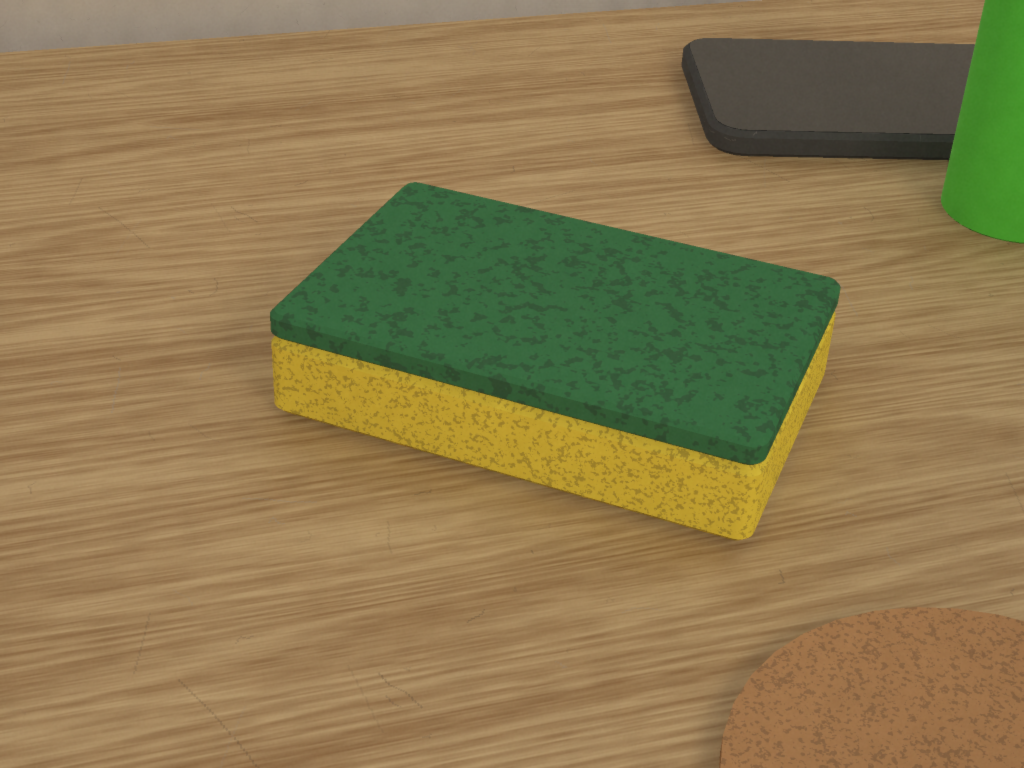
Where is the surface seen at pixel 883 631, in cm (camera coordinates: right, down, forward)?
(6.8, 4.5, 28.1)

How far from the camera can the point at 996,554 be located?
12.07 inches

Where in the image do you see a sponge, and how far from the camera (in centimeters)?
[561,354], 31.3 centimeters

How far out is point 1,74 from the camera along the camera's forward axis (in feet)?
1.570

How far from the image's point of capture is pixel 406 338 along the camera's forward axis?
0.315 meters

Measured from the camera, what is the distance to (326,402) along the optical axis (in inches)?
12.89

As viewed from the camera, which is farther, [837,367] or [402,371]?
[837,367]

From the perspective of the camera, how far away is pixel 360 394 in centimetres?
32.2

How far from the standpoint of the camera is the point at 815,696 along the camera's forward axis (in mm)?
266

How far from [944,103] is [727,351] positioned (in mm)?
194

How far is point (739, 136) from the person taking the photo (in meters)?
0.448

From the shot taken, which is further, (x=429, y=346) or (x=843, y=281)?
(x=843, y=281)

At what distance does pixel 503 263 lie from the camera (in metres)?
0.343

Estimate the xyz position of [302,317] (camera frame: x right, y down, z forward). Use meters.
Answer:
(-0.044, -0.014, 0.320)

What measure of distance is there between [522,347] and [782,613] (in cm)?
7.5

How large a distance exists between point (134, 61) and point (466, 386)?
23.6 cm

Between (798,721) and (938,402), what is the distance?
0.114 metres
